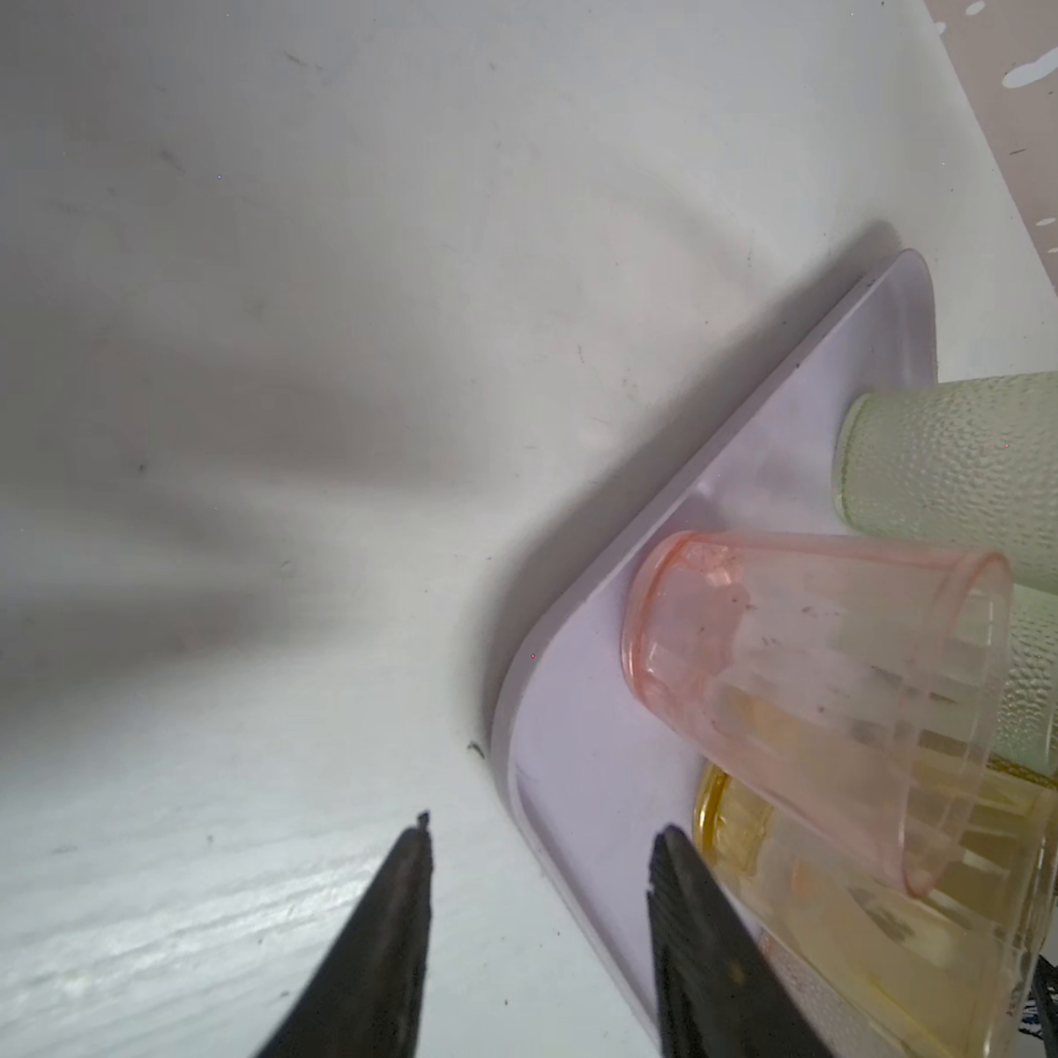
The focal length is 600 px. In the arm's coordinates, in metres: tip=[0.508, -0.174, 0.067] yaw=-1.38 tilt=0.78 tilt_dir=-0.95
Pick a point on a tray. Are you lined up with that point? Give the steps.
Tray: at (568, 761)
Where the gripper would land if lowered straight down: (384, 736)
Offset right in the picture ≈ 0.053 m
Offset up in the picture ≈ -0.027 m
Picture right, in the arm's axes = (cos(yaw), sin(yaw)) = (cos(-1.38), sin(-1.38)) = (0.190, -0.982)
Picture up, in the arm's axes = (-sin(yaw), cos(yaw)) = (0.982, 0.190)
Move = offset right × picture right + offset up × picture up = 0.053 × (0.190, -0.982) + (-0.027) × (0.982, 0.190) = (-0.016, -0.057) m
New position = tip + move = (0.508, -0.174) + (-0.016, -0.057) = (0.492, -0.231) m
Distance to move = √((-0.016)² + (-0.057)²) = 0.059 m
Lined up (within 0.02 m)? 0.059 ≥ 0.02, so no
